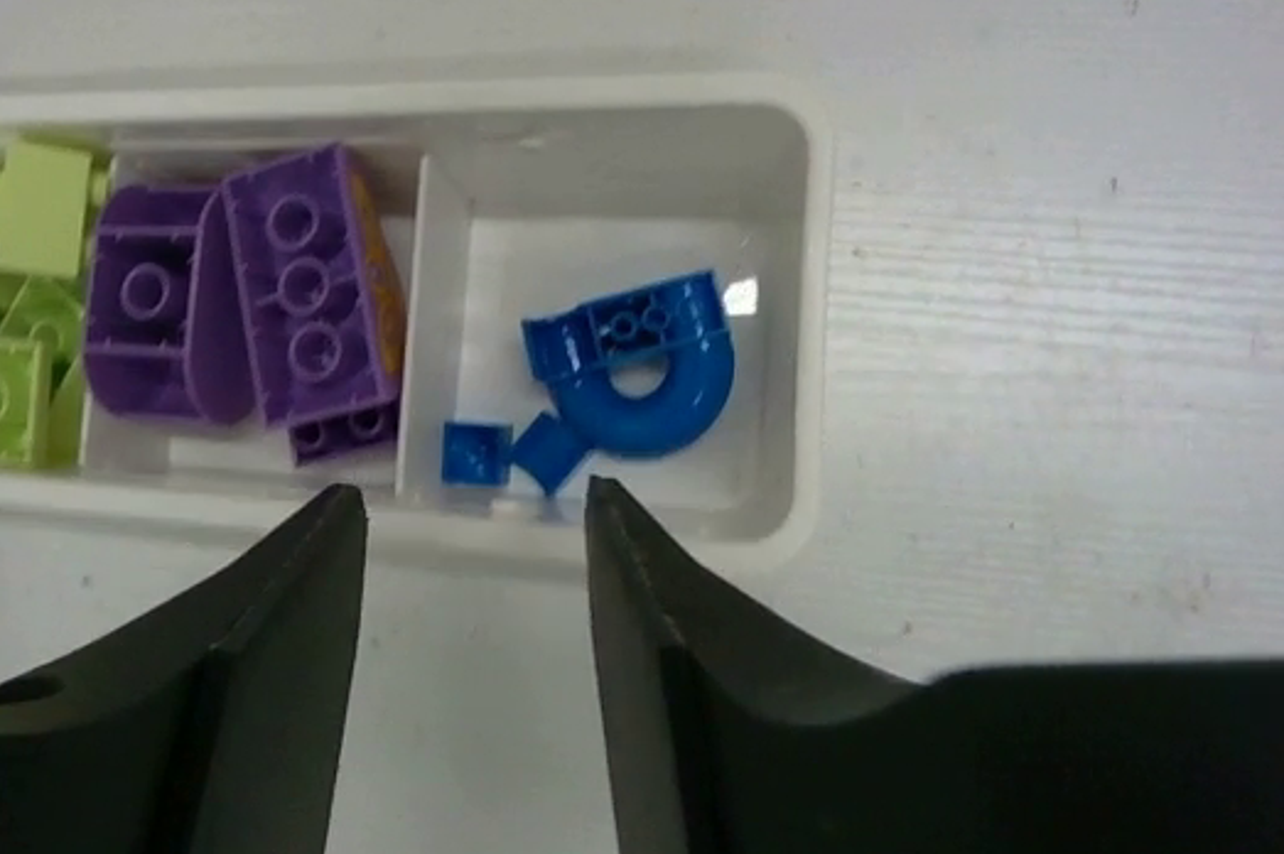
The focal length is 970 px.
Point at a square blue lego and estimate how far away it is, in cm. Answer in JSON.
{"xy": [472, 445], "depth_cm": 24.7}
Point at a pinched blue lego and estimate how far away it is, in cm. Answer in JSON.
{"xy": [642, 322], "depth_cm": 23.1}
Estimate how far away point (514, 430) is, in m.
0.26
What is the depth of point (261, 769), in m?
0.09
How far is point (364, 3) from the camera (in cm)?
28.3
